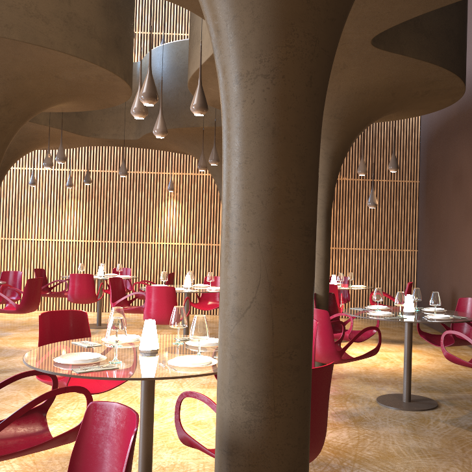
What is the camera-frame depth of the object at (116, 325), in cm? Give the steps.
Edges: (122, 307), (113, 345)
Physical size across the line of sight ≈ 29.7 cm
Size in pixels = √((122 − 113)² + (345 − 307)²) = 39 px
Focal length ≈ 580 px
Depth = focal length × physical size / size in pixels = 580 × 29.7 / 39 = 441.7 cm
